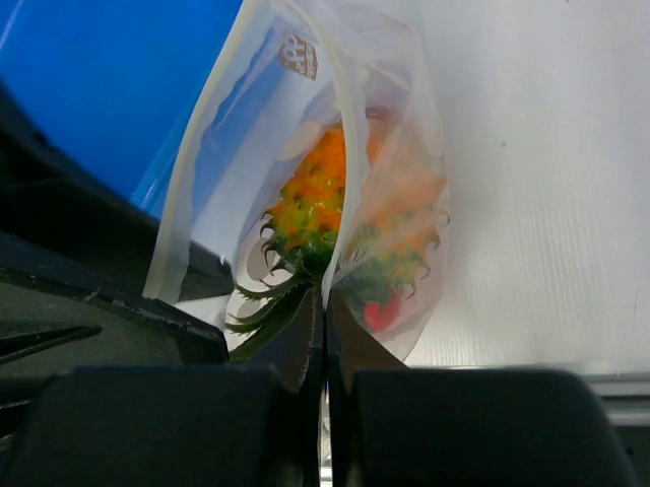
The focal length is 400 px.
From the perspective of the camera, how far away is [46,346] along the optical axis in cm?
10.4

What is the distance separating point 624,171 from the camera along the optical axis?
1.009 ft

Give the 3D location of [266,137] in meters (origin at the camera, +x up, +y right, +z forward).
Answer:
(0.105, -0.059, 0.378)

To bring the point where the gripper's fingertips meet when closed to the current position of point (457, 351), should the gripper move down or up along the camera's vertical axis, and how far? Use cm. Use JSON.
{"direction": "down", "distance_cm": 7.1}

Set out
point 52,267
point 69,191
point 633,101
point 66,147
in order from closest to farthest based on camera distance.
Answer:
1. point 52,267
2. point 69,191
3. point 633,101
4. point 66,147

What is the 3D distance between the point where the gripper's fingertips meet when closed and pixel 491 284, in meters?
0.23

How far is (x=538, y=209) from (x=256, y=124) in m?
0.26

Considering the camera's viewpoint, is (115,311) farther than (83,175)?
No

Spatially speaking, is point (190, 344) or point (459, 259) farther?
point (459, 259)

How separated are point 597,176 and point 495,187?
7.7 cm

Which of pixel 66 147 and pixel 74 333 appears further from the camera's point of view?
pixel 66 147

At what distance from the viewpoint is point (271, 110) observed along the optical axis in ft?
1.22

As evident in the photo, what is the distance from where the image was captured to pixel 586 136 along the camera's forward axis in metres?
0.31

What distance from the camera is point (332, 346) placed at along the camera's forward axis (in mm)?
93

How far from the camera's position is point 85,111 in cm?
44.2

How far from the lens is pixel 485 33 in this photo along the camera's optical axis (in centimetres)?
33.0

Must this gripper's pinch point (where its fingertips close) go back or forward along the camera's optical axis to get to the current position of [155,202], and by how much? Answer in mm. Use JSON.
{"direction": "forward", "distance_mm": 135}

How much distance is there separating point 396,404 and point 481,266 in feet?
1.08

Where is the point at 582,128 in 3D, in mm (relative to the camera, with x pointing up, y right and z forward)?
(96, 202, 314)

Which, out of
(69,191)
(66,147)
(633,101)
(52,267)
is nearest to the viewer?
(52,267)

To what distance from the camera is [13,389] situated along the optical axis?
107 millimetres

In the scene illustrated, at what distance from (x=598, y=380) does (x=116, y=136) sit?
0.52 meters

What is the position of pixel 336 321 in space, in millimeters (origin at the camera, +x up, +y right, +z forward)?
(-20, 2, 109)

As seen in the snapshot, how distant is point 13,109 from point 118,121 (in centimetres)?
33.6

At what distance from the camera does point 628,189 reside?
12.10 inches

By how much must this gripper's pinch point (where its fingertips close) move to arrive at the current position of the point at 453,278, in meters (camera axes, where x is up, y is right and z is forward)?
(-0.007, 0.110, 0.196)

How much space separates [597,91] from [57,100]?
0.55 m
